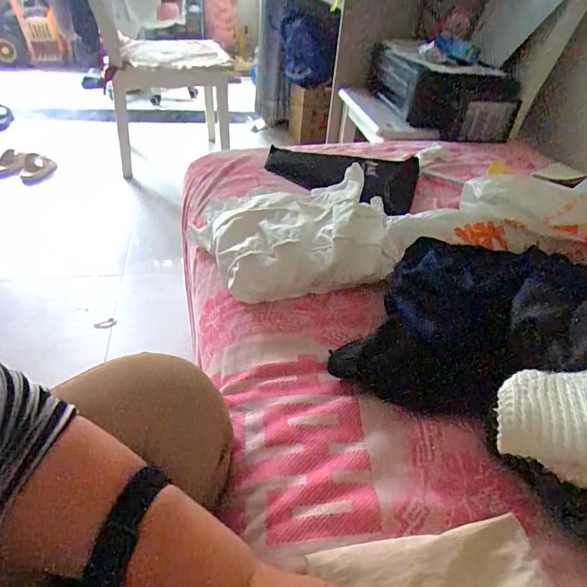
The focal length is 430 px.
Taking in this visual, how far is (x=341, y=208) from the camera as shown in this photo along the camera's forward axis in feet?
2.122

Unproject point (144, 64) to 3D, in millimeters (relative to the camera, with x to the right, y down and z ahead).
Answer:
(-542, -834, 1577)

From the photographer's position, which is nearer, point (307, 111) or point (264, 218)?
point (264, 218)

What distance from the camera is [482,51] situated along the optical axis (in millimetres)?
1190

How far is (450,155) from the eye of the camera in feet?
3.291

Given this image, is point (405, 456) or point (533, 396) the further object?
point (405, 456)

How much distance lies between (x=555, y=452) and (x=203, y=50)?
181.2cm

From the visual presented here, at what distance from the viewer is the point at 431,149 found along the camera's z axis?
1.008m

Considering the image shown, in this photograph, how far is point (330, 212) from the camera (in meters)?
0.664

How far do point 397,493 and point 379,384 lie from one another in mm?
121

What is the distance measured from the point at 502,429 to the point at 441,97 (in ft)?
3.478

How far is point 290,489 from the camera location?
0.407 m

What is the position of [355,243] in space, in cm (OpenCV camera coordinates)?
(8.6, -6.9, 60.5)

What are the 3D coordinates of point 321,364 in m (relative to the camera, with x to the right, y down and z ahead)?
(0.034, 0.085, 0.519)

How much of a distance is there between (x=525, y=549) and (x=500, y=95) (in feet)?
3.778

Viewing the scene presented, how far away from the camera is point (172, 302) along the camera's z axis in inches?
45.96

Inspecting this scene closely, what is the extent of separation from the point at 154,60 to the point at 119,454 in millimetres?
1696

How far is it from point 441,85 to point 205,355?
3.219 feet

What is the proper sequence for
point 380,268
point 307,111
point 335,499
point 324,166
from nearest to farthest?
point 335,499 → point 380,268 → point 324,166 → point 307,111

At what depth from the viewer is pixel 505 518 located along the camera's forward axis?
1.190ft

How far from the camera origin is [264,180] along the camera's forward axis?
870mm

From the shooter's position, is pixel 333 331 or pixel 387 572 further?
pixel 333 331

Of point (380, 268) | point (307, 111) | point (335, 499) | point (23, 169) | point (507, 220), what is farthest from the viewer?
point (307, 111)
